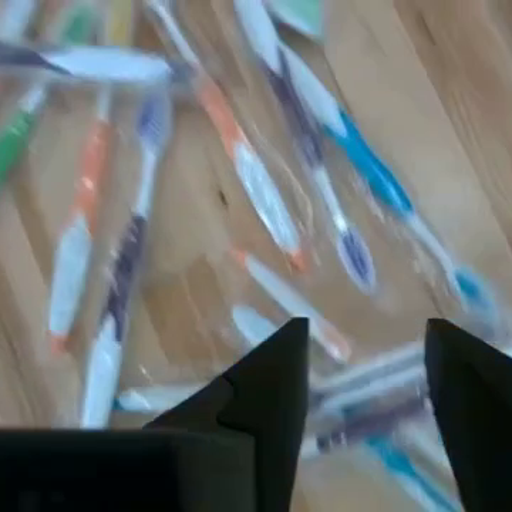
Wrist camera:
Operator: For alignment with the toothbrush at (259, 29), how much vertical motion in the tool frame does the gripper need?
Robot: up by 8.2 cm
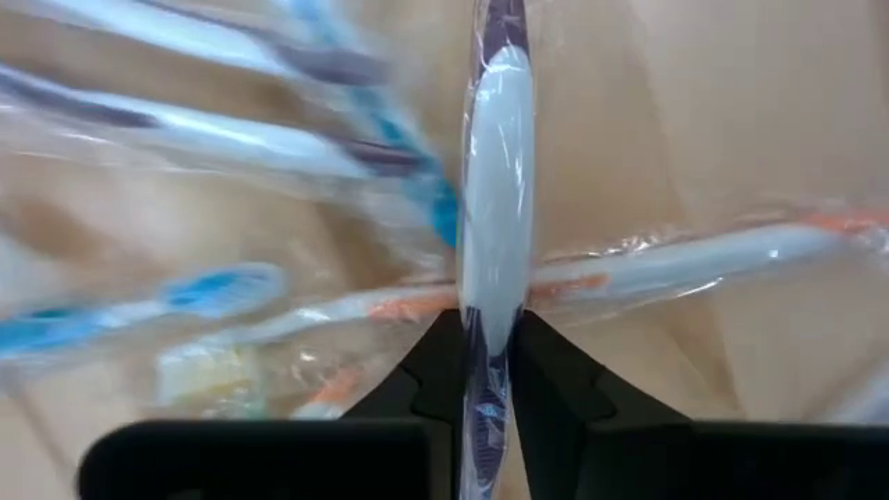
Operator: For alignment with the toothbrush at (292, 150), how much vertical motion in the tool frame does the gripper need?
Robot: up by 4.0 cm
